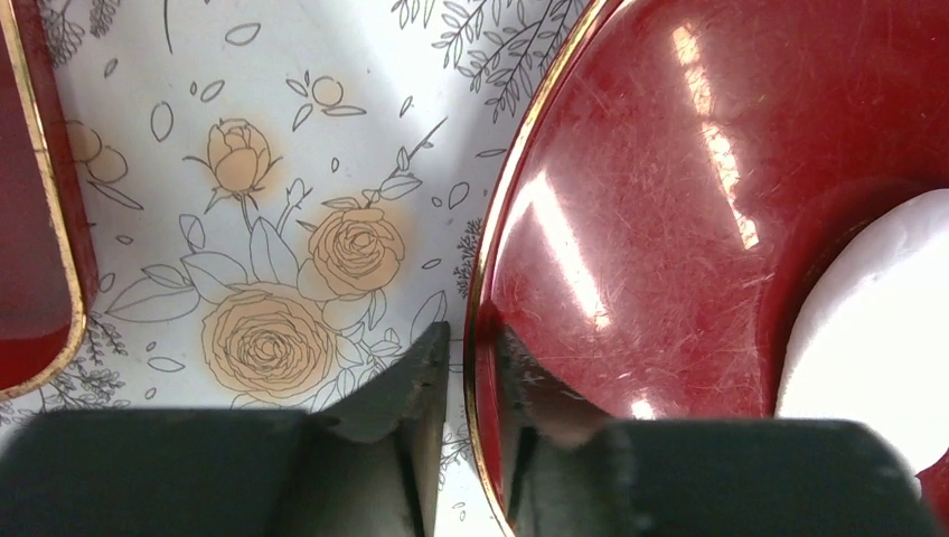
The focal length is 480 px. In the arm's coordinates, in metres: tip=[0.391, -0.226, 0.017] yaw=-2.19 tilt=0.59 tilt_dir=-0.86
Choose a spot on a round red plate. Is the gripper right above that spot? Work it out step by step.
Round red plate: pixel (736, 128)
Going straight down, the gripper lands at: (470, 334)
Gap right in the picture ≈ 0.081 m
Gap up in the picture ≈ 0.061 m
Picture right, in the arm's axes = (cos(yaw), sin(yaw)) = (cos(-2.19), sin(-2.19)) = (-0.580, -0.814)
Picture up, in the arm's axes = (-sin(yaw), cos(yaw)) = (0.814, -0.580)
Move = gap right · picture right + gap up · picture up = 0.081 · (-0.580, -0.814) + 0.061 · (0.814, -0.580) = (0.003, -0.101) m
New position = tip + move = (0.391, -0.226) + (0.003, -0.101) = (0.394, -0.327) m
Distance to move = √(0.003² + (-0.101)²) = 0.101 m
Lined up (within 0.02 m)? 0.101 ≥ 0.02, so no
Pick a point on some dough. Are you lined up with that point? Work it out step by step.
Dough: pixel (867, 346)
Going straight down, the gripper lands at: (470, 334)
Gap right in the picture ≈ 0.131 m
Gap up in the picture ≈ -0.008 m
Picture right, in the arm's axes = (cos(yaw), sin(yaw)) = (cos(-2.19), sin(-2.19)) = (-0.580, -0.814)
Picture up, in the arm's axes = (-sin(yaw), cos(yaw)) = (0.814, -0.580)
Move = gap right · picture right + gap up · picture up = 0.131 · (-0.580, -0.814) + (-0.008) · (0.814, -0.580) = (-0.082, -0.102) m
New position = tip + move = (0.391, -0.226) + (-0.082, -0.102) = (0.309, -0.328) m
Distance to move = √((-0.082)² + (-0.102)²) = 0.131 m
Lined up (within 0.02 m)? 0.131 ≥ 0.02, so no
